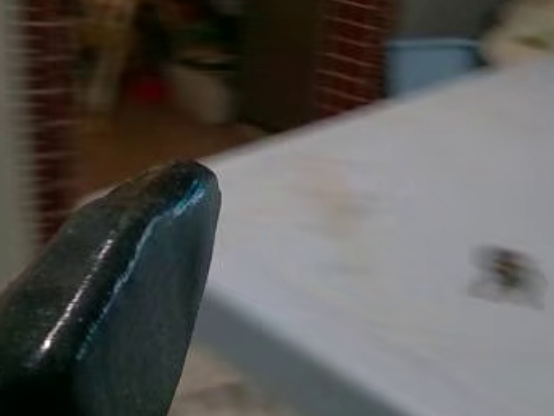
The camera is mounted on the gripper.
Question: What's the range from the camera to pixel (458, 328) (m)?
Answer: The camera is 0.317 m from pixel (458, 328).

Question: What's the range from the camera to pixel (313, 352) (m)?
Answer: The camera is 0.301 m from pixel (313, 352).

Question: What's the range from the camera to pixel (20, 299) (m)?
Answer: The camera is 0.067 m from pixel (20, 299).

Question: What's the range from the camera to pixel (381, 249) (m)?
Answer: The camera is 0.378 m from pixel (381, 249).

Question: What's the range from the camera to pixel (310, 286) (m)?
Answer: The camera is 0.344 m from pixel (310, 286).

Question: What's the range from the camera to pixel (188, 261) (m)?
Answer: The camera is 0.090 m from pixel (188, 261).

